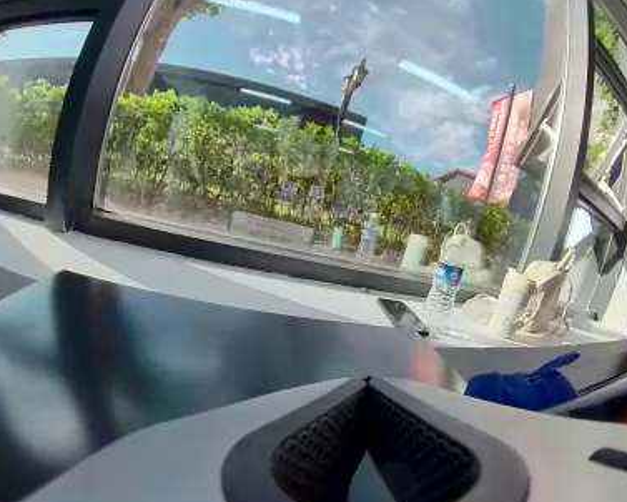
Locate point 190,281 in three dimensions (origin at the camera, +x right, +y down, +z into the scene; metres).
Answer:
(-0.257, 0.062, 0.514)

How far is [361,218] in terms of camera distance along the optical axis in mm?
785

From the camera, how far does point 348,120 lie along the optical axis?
0.704 m

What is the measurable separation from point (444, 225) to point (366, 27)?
0.720 metres

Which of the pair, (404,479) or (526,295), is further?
(526,295)

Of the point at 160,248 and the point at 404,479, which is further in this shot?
the point at 160,248

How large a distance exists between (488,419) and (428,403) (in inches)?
0.88

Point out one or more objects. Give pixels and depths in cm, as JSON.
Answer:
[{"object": "cloth", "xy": [521, 381], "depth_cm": 11.5}]

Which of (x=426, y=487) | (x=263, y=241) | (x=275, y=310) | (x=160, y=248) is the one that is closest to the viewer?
(x=426, y=487)

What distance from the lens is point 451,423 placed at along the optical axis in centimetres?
6.0

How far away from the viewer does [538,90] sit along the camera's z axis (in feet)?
2.380

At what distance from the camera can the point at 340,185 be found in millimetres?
751

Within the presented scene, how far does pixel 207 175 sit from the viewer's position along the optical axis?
702mm

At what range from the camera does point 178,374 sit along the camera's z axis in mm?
153

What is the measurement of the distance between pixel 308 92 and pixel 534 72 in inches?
39.77

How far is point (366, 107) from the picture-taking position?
698 mm

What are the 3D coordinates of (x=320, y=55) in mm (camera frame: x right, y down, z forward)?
(-3, -576, 646)

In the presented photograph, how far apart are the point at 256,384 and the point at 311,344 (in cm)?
7.4
